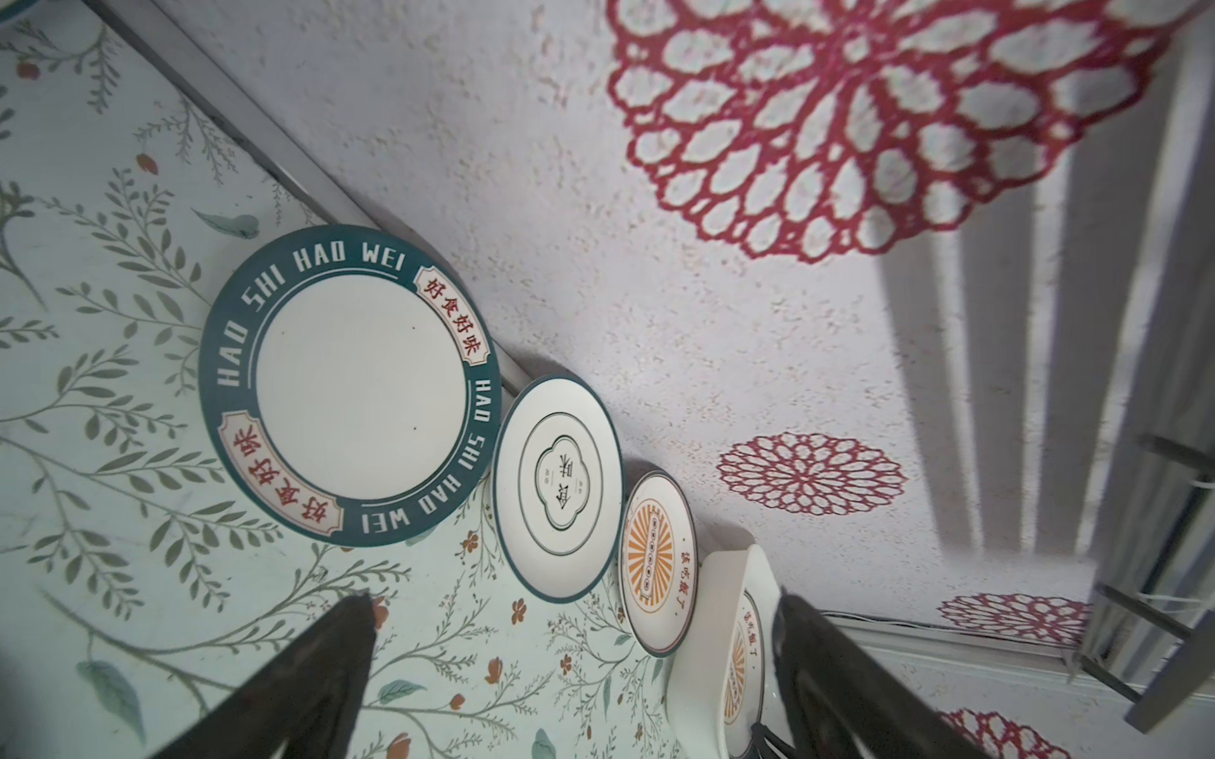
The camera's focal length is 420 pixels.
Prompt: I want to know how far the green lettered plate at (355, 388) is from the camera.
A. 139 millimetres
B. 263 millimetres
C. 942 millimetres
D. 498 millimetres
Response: B

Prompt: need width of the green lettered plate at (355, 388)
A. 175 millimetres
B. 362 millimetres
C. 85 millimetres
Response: A

